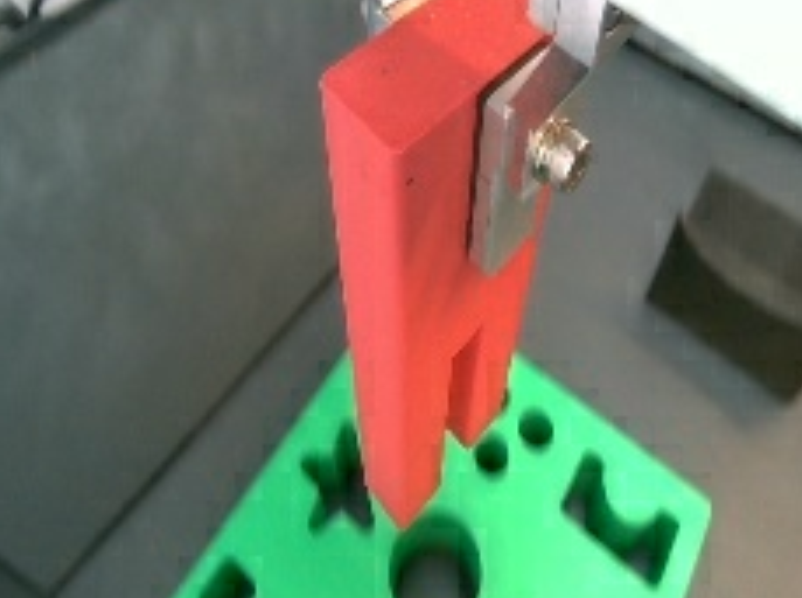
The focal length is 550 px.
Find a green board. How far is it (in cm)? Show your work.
Pixel: (565, 550)
Edges: (204, 554), (698, 554)
Span in pixels = 698 - 204 = 494 px
Actual span: about 28.4 cm
Depth = focal length * actual span / span in pixels = 550 * 28.4 / 494 = 31.6 cm
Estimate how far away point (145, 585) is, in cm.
35.7
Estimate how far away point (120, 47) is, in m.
0.367
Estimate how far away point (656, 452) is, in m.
0.393
